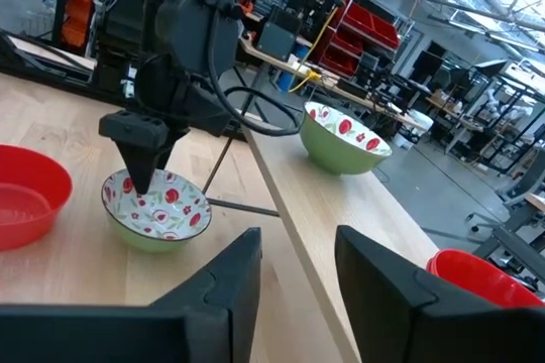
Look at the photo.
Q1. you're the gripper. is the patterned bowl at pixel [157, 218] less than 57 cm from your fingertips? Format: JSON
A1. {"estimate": true}

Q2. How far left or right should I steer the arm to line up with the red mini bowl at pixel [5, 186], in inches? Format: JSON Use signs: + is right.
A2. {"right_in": -11.5}

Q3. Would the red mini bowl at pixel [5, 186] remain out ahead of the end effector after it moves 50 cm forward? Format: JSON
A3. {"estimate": false}

